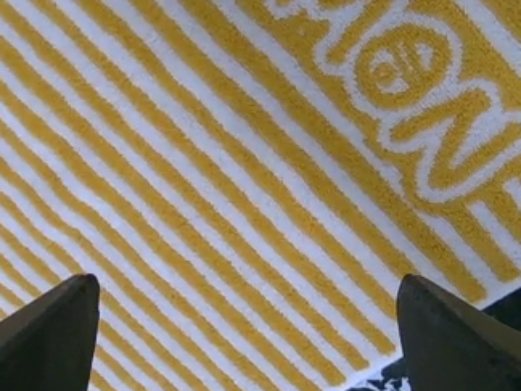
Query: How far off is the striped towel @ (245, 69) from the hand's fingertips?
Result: 0.118 m
